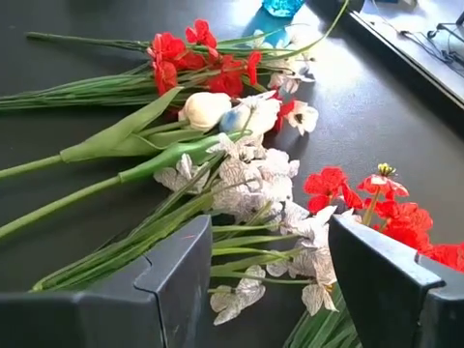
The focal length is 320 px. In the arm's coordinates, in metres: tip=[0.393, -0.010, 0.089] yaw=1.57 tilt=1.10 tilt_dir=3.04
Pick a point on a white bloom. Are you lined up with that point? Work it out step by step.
White bloom: at (227, 303)
Going straight down, the gripper lands at: (237, 306)
Error right in the picture ≈ -0.005 m
Error up in the picture ≈ 0.005 m
Picture right, in the arm's axes = (cos(yaw), sin(yaw)) = (cos(1.57), sin(1.57)) = (0.001, 1.000)
Picture up, in the arm's axes = (-sin(yaw), cos(yaw)) = (-1.000, 0.001)
Move = error right * picture right + error up * picture up = -0.005 * (0.001, 1.000) + 0.005 * (-1.000, 0.001) = (-0.005, -0.005) m
Target = tip + move = (0.393, -0.010) + (-0.005, -0.005) = (0.388, -0.015) m
Length of the move = sqrt((-0.005)^2 + (-0.005)^2) = 0.007 m
Lined up (within 0.02 m)? 0.007 < 0.02, so yes
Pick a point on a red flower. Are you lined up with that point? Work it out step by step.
Red flower: at (199, 37)
Going straight down, the gripper lands at: (237, 306)
Error right in the picture ≈ -0.045 m
Error up in the picture ≈ 0.227 m
Picture right, in the arm's axes = (cos(yaw), sin(yaw)) = (cos(1.57), sin(1.57)) = (0.001, 1.000)
Picture up, in the arm's axes = (-sin(yaw), cos(yaw)) = (-1.000, 0.001)
Move = error right * picture right + error up * picture up = -0.045 * (0.001, 1.000) + 0.227 * (-1.000, 0.001) = (-0.227, -0.045) m
Target = tip + move = (0.393, -0.010) + (-0.227, -0.045) = (0.166, -0.055) m
Length of the move = sqrt((-0.227)^2 + (-0.045)^2) = 0.231 m
Lined up (within 0.02 m)? 0.231 >= 0.02, so no
